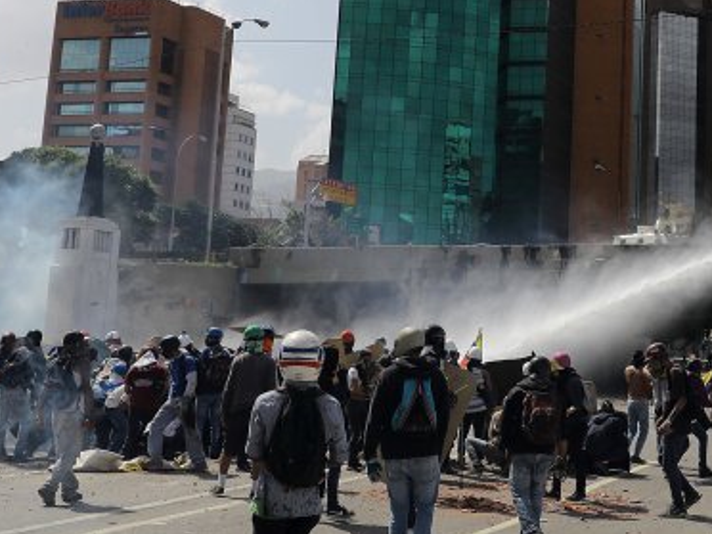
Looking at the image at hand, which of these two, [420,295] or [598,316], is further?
[420,295]

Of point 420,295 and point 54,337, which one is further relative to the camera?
point 420,295

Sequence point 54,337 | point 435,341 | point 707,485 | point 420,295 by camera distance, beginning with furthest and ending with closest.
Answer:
point 420,295 → point 54,337 → point 707,485 → point 435,341

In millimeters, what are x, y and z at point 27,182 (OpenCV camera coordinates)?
(-24157, -6211, 73673)

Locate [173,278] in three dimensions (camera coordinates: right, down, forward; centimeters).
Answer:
(-965, 62, 5217)

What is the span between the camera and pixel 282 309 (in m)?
54.4

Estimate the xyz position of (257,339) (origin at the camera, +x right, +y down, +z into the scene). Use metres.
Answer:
(-1.04, 0.77, 10.31)

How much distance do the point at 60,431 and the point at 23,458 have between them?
4255 mm

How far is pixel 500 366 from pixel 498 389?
0.42 meters

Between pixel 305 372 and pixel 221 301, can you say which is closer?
pixel 305 372

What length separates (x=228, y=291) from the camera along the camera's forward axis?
53.4m

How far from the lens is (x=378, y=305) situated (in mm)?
51141

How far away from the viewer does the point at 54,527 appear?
8939mm

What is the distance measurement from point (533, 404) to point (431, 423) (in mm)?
1562

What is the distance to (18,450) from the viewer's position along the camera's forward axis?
1408 centimetres

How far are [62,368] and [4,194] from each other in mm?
51318

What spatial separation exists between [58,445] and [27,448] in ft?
14.2

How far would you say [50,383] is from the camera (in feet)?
34.8

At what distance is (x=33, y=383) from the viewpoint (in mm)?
14443

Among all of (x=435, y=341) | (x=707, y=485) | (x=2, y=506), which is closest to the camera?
(x=435, y=341)

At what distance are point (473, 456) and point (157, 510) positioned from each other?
549 centimetres

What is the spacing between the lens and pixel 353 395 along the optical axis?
493 inches

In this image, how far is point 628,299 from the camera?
3870 centimetres
